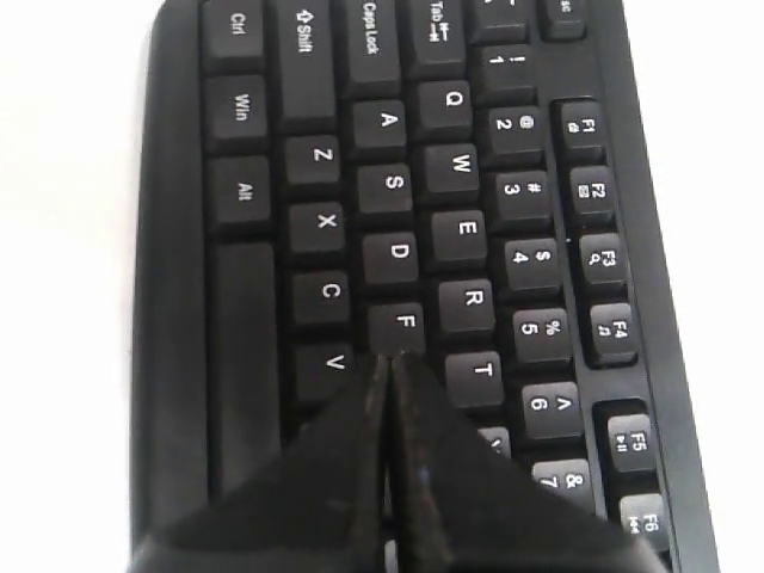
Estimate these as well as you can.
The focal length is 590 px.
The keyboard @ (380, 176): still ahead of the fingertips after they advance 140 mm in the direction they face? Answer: nope
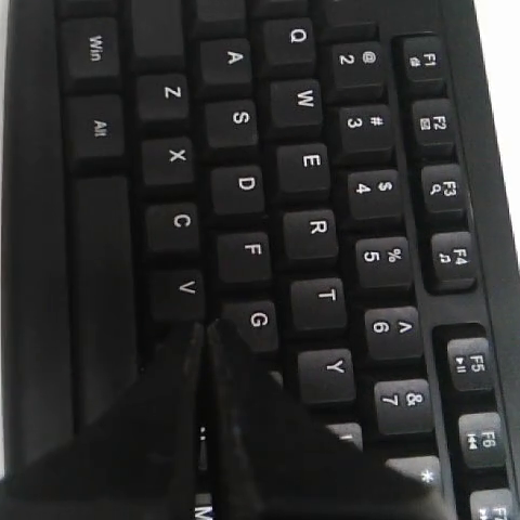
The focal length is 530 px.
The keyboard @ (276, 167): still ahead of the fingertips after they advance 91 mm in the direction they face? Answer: nope
